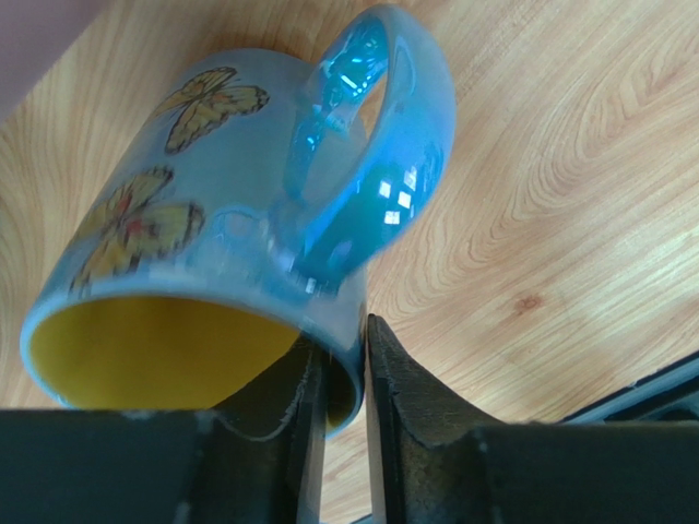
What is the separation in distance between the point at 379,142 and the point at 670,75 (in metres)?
0.155

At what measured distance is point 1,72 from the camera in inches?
3.67

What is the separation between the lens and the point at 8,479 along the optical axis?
1.22 inches

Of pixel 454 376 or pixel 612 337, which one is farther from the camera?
pixel 454 376

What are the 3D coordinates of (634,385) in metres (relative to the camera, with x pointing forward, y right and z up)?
(0.312, 0.191, -0.083)

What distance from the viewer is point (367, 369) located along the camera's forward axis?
117 millimetres

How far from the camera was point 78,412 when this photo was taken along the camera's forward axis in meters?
0.034

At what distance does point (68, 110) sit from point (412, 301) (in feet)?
0.613

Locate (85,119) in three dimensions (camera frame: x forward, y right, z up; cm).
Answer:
(19.7, -11.0, 6.0)

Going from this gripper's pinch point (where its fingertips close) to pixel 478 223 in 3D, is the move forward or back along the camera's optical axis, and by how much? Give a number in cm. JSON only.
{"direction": "forward", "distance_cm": 7.7}

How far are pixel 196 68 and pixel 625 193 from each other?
0.622 feet

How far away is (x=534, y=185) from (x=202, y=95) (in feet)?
0.482

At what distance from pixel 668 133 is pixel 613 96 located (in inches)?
1.28

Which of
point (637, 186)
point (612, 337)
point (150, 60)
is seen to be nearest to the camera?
point (150, 60)

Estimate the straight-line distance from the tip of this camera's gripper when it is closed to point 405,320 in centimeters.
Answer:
13.0

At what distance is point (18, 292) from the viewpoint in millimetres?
269

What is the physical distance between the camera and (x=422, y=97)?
0.094 m

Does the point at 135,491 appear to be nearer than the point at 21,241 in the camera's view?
Yes

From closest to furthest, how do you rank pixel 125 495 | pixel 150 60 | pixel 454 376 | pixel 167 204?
pixel 125 495
pixel 167 204
pixel 150 60
pixel 454 376

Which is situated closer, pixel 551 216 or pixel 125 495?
pixel 125 495

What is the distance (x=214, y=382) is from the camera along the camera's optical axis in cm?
15.3

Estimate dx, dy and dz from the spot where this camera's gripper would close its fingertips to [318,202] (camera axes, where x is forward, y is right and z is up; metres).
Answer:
(-0.049, -0.006, 0.032)

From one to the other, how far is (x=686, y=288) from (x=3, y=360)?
422mm

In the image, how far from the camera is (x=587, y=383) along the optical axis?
0.312m

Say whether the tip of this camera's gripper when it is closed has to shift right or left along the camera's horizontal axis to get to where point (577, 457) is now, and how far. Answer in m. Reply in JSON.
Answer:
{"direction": "right", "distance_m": 0.016}

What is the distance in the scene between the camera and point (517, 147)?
0.200 metres

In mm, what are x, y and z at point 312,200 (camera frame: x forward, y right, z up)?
(103, -8, 13)
